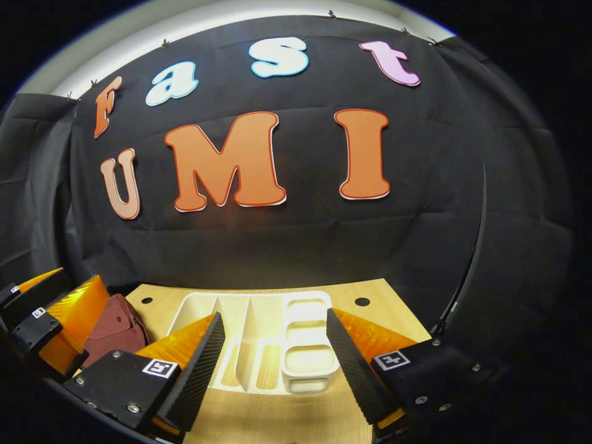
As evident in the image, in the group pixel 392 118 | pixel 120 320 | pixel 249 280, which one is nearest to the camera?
pixel 120 320

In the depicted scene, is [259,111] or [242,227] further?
[242,227]

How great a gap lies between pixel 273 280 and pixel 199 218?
0.325 m

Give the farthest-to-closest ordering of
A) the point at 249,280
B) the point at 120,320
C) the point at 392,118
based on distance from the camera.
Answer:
the point at 249,280
the point at 392,118
the point at 120,320

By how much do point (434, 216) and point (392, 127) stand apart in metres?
0.354

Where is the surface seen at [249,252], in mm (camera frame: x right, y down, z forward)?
(-138, 103, 614)

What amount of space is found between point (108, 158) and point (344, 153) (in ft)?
2.564

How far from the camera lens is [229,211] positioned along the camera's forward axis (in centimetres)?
56.2

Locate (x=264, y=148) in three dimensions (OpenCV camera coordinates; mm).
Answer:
(-73, -213, 505)

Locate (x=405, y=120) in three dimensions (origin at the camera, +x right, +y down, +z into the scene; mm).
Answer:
(344, -352, 511)

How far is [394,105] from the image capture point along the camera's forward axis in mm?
494

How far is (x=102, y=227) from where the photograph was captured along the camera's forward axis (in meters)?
0.583

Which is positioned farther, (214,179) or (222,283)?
(222,283)

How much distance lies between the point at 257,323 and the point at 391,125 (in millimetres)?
692

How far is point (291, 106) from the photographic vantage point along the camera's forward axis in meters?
0.484

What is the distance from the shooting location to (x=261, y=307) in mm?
410

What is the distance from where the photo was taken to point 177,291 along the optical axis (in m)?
0.656

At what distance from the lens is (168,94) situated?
1.474 ft

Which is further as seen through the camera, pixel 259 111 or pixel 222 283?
pixel 222 283

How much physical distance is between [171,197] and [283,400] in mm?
661

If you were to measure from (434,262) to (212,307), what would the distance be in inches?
30.64

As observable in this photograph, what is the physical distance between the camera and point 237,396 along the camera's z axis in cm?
25.9

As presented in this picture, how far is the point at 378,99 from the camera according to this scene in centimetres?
48.8
